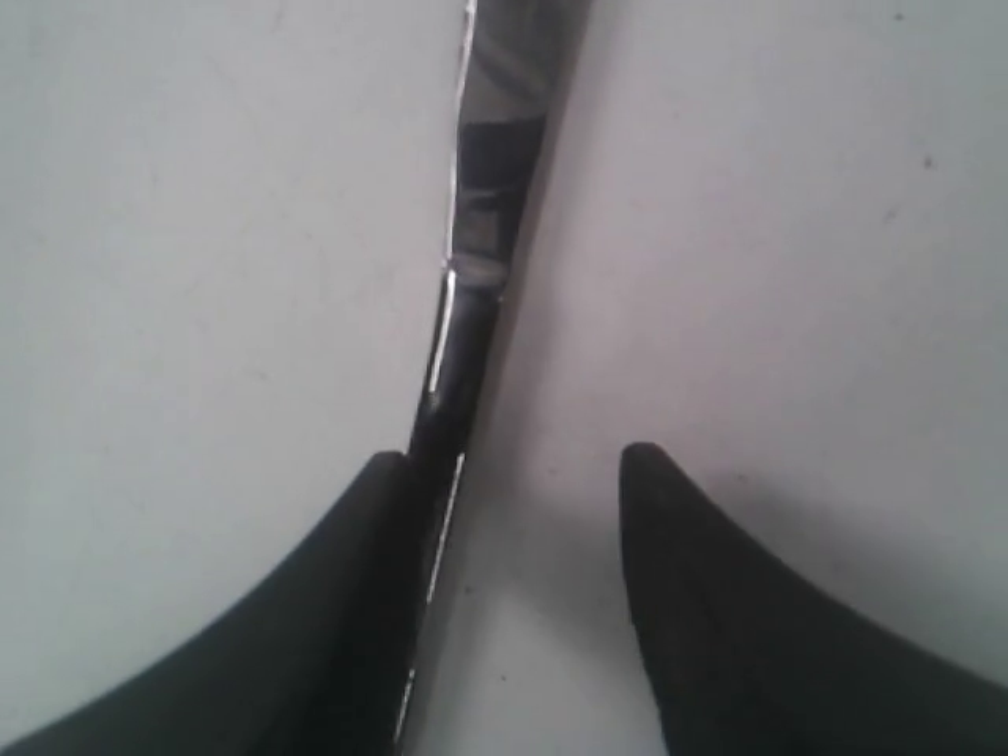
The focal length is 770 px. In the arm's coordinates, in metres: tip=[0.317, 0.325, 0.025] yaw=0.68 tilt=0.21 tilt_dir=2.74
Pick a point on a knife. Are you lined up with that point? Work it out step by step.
Knife: pixel (481, 235)
Spot straight below the gripper: (506, 517)
Gap right in the picture ≈ -0.004 m
Gap up in the picture ≈ 0.049 m
Picture right, in the arm's axes = (cos(yaw), sin(yaw)) = (cos(0.68), sin(0.68)) = (0.778, 0.629)
Picture up, in the arm's axes = (-sin(yaw), cos(yaw)) = (-0.629, 0.778)
Move = gap right × picture right + gap up × picture up = -0.004 × (0.778, 0.629) + 0.049 × (-0.629, 0.778) = (-0.034, 0.036) m
New position = tip + move = (0.317, 0.325) + (-0.034, 0.036) = (0.283, 0.361) m
Distance to move = √((-0.034)² + 0.036²) = 0.050 m
Lined up (within 0.02 m)? 0.050 ≥ 0.02, so no
